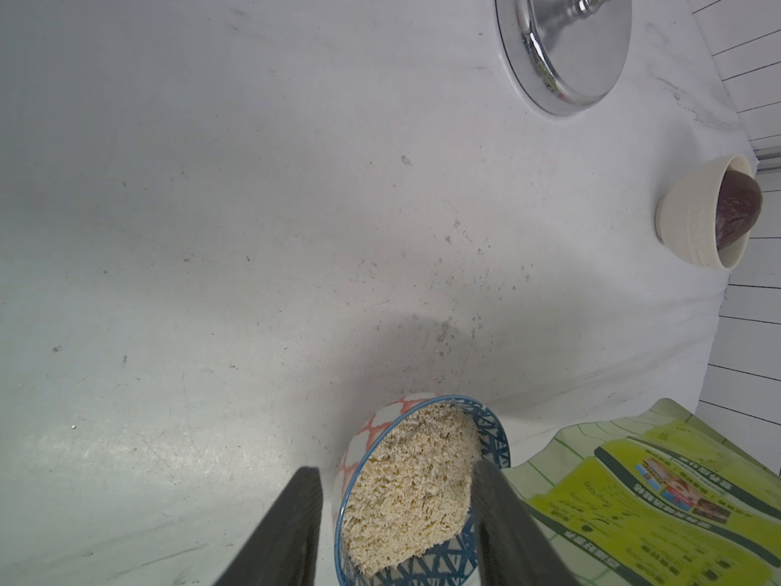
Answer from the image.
<question>gripper has to go right for the bowl at (687, 207)? Yes or no?</question>
<answer>Yes</answer>
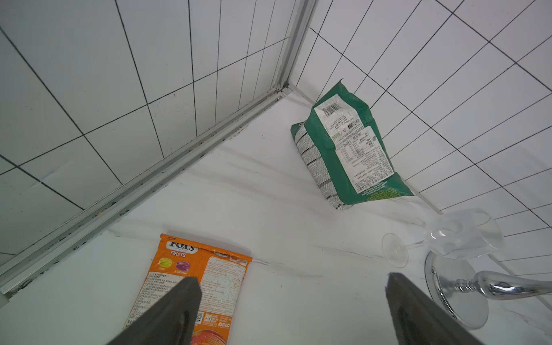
<question>gripper has to go right for the bag at (338, 138)? Yes or no?</question>
<answer>Yes</answer>
